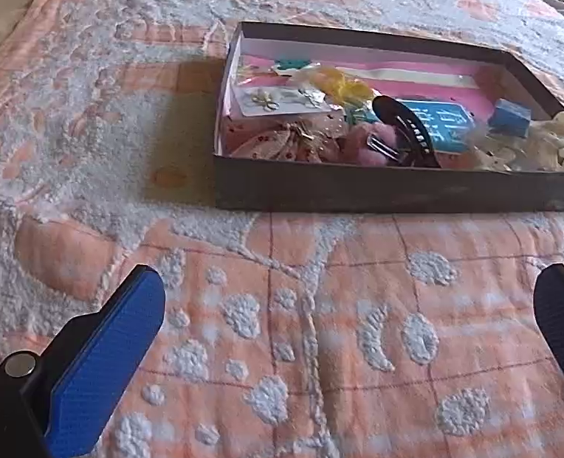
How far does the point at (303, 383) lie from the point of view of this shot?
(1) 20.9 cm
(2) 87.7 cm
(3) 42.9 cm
1
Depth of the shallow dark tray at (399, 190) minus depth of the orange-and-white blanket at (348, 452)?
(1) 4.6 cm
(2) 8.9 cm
2
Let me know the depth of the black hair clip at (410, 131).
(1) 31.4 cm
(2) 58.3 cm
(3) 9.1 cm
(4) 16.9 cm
1
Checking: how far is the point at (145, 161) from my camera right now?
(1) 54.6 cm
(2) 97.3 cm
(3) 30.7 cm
3
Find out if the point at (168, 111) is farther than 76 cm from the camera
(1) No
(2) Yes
1
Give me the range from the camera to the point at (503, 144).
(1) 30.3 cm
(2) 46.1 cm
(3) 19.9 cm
1
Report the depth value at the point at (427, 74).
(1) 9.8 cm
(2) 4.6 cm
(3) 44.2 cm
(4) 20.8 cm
3
